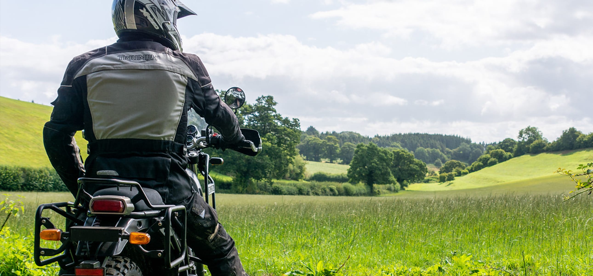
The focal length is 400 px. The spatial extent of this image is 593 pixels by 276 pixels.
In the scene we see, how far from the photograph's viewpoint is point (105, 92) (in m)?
2.17

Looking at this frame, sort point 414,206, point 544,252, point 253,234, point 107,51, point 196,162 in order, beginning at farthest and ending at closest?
point 414,206
point 253,234
point 544,252
point 196,162
point 107,51

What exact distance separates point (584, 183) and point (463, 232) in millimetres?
4140

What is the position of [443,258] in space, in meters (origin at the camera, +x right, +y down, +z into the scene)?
(1.79, 1.46, 4.88)

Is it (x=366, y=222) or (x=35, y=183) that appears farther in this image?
(x=35, y=183)

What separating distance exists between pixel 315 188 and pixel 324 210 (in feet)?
157

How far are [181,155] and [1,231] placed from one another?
318 cm

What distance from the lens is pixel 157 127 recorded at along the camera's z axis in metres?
2.16

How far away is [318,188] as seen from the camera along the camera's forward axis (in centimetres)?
5753

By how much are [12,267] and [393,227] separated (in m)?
5.36

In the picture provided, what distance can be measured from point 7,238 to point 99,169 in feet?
9.46

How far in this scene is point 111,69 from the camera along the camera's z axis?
7.13 feet

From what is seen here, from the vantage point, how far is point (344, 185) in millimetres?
60969

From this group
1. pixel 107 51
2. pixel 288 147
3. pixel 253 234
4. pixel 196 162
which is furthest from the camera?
pixel 288 147

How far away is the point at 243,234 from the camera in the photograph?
703 cm

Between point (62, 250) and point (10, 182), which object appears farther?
point (10, 182)

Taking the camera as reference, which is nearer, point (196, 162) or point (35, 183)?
point (196, 162)

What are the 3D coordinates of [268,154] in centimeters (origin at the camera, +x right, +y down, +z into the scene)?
(-358, 216, 5191)

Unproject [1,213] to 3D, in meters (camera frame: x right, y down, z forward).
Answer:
(-6.36, 1.63, 8.66)

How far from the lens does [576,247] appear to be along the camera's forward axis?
5.13m

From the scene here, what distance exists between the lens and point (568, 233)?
5988 mm

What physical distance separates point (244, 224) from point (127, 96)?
6.14m

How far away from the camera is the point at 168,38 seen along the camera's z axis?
2.56m
